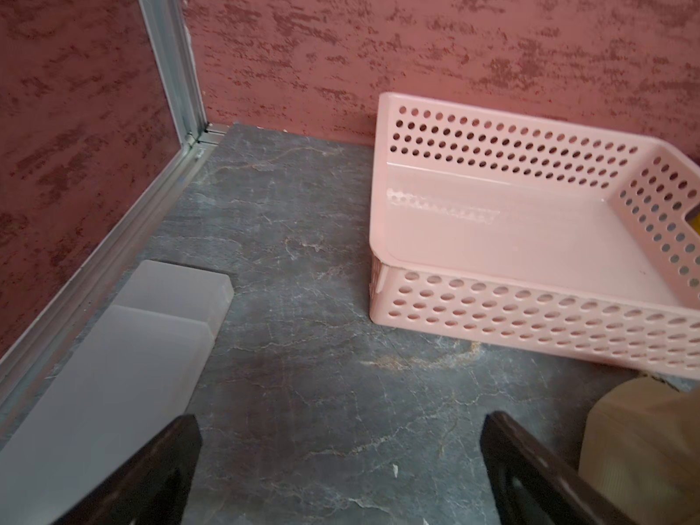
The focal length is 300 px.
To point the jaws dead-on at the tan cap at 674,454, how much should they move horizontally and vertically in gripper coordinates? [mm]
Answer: 160 millimetres right / 54 millimetres down
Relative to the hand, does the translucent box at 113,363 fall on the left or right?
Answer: left
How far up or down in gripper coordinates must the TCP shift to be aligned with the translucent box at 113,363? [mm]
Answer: 47 millimetres down
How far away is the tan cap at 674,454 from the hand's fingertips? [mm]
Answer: 171 millimetres
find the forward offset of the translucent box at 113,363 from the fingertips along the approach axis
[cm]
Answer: 7.4 centimetres
